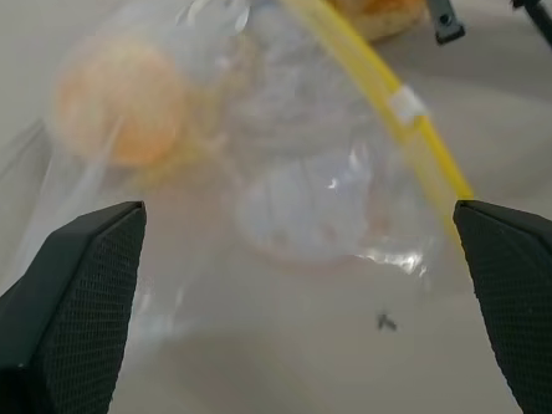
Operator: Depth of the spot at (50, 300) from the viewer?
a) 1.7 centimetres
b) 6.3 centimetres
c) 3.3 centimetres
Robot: b
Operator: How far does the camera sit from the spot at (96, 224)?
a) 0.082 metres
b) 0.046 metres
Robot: a
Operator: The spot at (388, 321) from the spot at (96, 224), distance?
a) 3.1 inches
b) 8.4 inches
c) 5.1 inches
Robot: c
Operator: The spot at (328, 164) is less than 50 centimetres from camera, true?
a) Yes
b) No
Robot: a
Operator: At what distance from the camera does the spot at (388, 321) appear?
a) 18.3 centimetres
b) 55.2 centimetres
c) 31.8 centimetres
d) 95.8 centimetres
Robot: a
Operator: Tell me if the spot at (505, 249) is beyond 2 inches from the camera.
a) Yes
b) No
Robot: a
